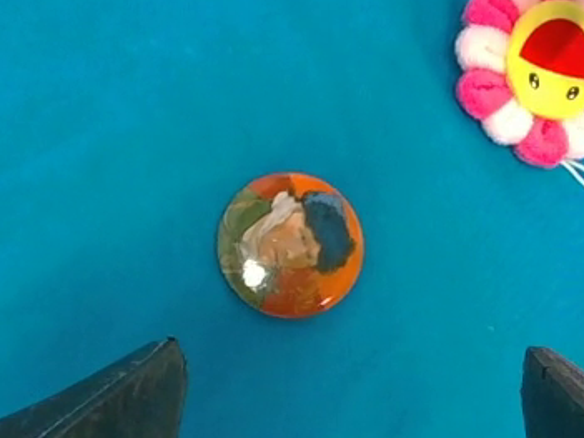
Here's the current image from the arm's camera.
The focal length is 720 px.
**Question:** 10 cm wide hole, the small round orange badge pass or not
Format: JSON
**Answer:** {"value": true}

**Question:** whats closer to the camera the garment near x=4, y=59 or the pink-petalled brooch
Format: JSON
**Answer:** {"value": "garment"}

